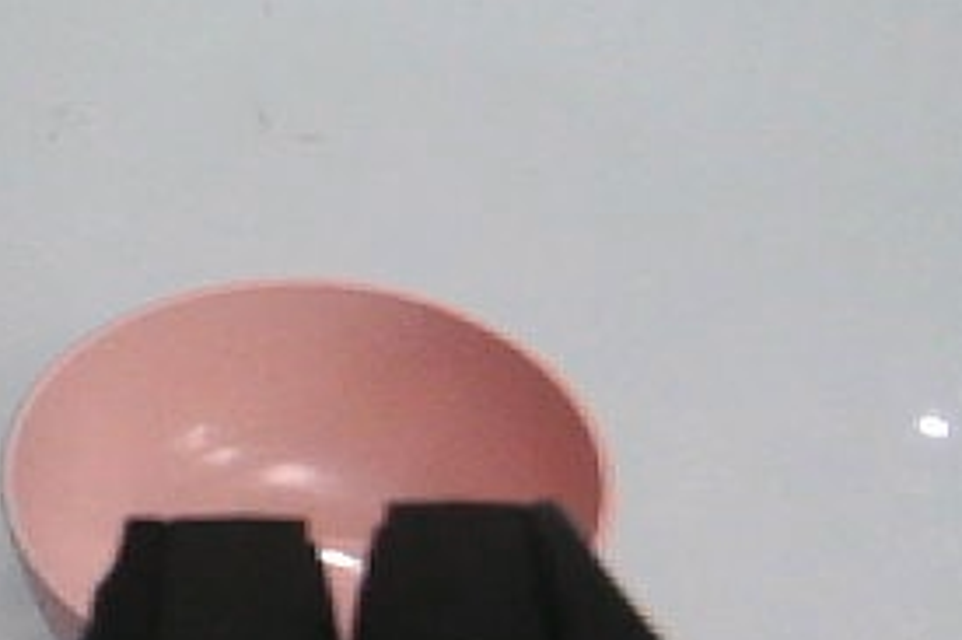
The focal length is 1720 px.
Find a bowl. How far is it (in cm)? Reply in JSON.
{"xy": [320, 403], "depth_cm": 44.1}
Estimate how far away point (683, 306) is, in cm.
53.5
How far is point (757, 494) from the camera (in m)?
0.461
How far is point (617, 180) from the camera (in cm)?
60.1
